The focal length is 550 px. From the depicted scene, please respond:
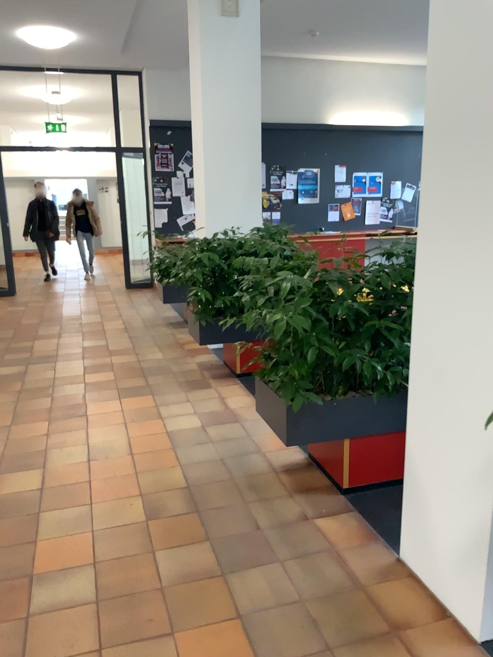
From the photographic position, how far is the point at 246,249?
3113 mm

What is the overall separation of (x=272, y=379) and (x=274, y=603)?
1.00 meters

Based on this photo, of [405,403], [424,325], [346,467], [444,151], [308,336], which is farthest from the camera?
[346,467]

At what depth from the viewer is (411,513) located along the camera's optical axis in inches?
87.2

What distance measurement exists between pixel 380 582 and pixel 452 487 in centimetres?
54

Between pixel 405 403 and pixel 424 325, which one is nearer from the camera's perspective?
pixel 424 325

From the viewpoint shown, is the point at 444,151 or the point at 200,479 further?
the point at 200,479

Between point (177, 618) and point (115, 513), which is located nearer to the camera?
point (177, 618)

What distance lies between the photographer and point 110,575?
2250mm

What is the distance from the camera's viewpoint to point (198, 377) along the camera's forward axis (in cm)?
464

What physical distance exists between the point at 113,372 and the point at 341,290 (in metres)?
2.68

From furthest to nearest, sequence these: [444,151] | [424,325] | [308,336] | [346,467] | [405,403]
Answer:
1. [346,467]
2. [308,336]
3. [405,403]
4. [424,325]
5. [444,151]

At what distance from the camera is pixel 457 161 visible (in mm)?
1778

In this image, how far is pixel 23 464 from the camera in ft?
10.5

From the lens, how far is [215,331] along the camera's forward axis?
474 centimetres

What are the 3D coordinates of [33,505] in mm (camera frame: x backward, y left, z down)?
(-2770, 1072, 933)

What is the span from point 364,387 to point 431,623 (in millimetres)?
1133

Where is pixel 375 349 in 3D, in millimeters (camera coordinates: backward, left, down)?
(-2830, -669, 144)

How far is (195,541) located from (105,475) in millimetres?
831

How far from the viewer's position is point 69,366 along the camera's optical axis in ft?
16.1

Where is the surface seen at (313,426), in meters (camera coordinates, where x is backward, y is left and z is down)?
(-2.69, -0.33, 0.52)

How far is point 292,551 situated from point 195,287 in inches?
105

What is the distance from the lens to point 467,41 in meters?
1.70
